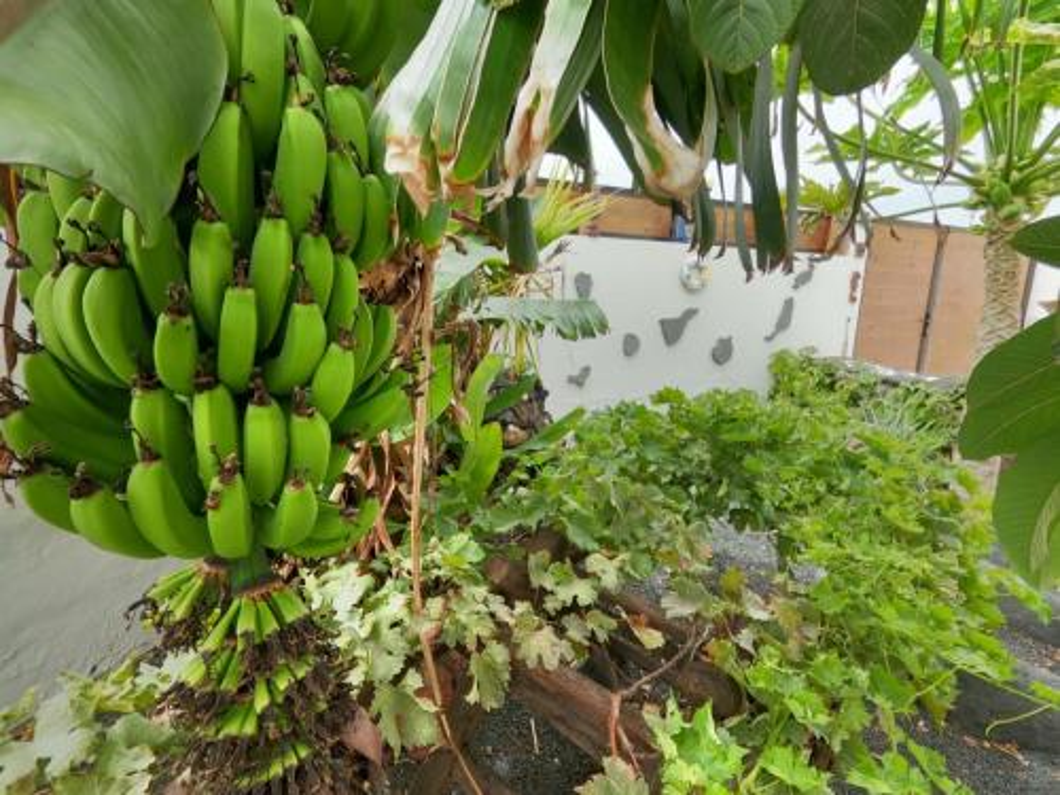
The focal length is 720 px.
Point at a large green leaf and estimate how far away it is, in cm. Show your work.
Pixel: (545, 316)
Endpoints: (475, 308), (607, 323)
Size in the image = √((607 - 475)² + (323 - 308)²) = 133 px
True size ≈ 56.5 cm
Depth = focal length · true size / size in the image = 720 · 56.5 / 133 = 305.9 cm
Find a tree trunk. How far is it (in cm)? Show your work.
Pixel: (999, 293)
Endpoints: (993, 348), (1005, 232)
Size in the image = √((1005 - 993)² + (348 - 232)²) = 117 px
True size ≈ 79.7 cm
Depth = focal length · true size / size in the image = 720 · 79.7 / 117 = 490.5 cm
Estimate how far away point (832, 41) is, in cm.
141.8
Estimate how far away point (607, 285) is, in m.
5.600
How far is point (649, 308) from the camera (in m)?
5.905
